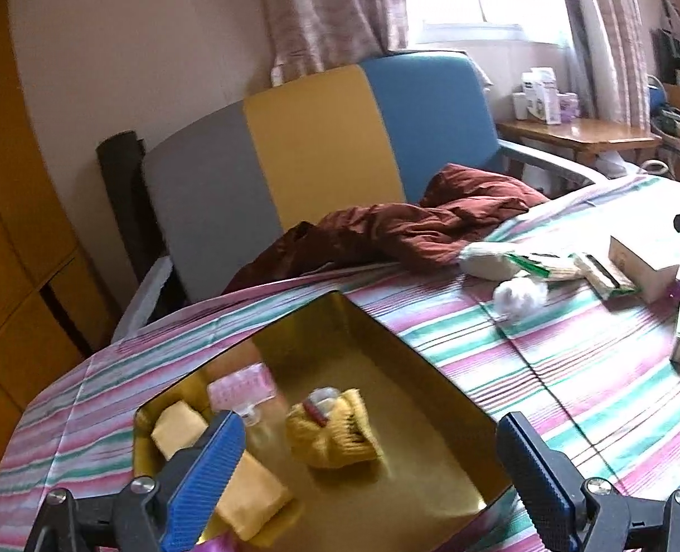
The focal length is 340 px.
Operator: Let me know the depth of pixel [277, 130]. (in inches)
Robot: 36.5
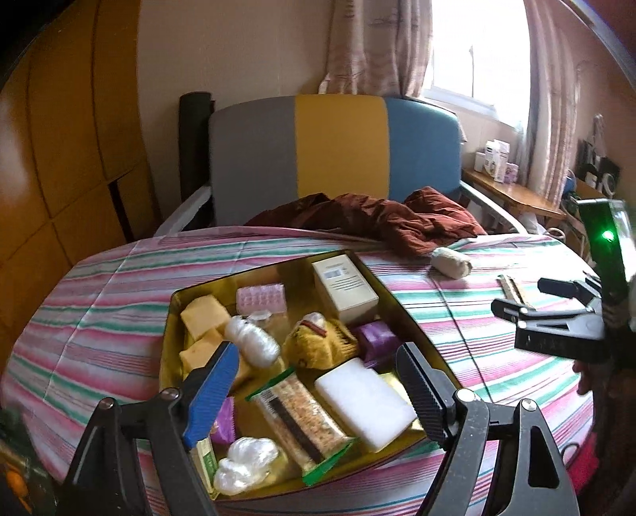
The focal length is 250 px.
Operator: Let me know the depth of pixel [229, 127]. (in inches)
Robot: 32.5
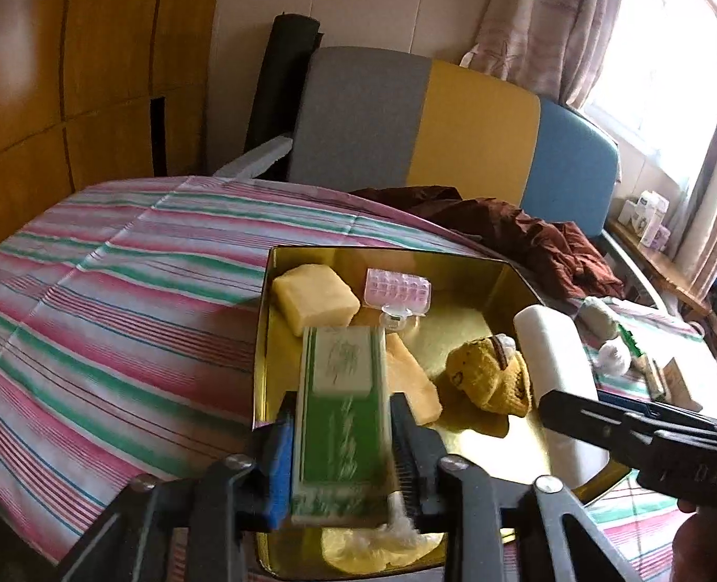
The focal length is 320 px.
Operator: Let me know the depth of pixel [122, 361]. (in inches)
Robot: 8.6
